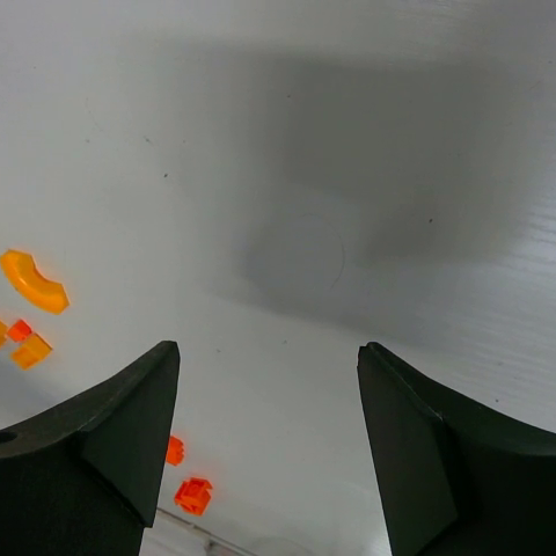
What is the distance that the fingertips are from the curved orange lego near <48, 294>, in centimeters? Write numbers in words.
Seventeen centimetres
